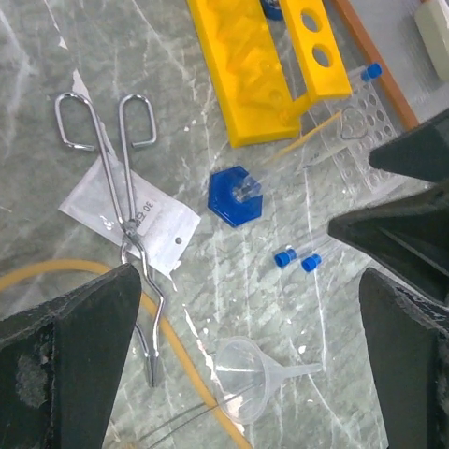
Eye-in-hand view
How far is the yellow tube rack @ [262, 56] from the end of the gripper fingers? Report lengths in m. Leave out the unit.
0.303
How far does the metal scissors @ [130, 227] sit to either side of the jaws? Report lengths in m.
left: 0.100
The amber rubber tubing @ [56, 267] on the left side of the tool?
yes
What is the depth gap between the gripper fingertips and the amber rubber tubing @ [56, 267], along the approach direction only? Report lengths in m. Leave out the unit.
0.072
